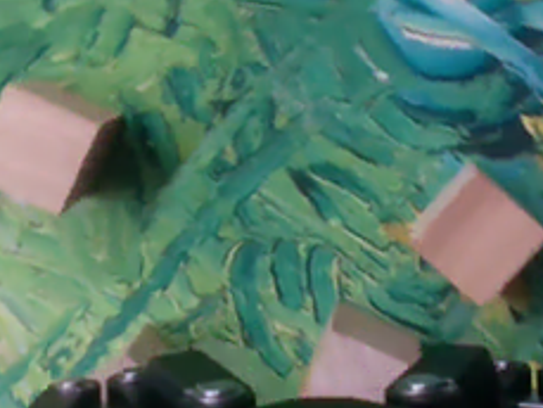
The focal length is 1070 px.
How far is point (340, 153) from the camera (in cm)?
34.1
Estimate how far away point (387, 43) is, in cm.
33.9
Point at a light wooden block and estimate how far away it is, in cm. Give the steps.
Location: (477, 238)
Opposite edges: (437, 199), (516, 274)
Size in pixels = √((516 − 437)² + (274 − 199)²) = 109 px
Real size ≈ 3.2 cm
Distance from the camera = focal length × real size / size in pixels = 1070 × 3.2 / 109 = 31.4 cm
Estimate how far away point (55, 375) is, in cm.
34.8
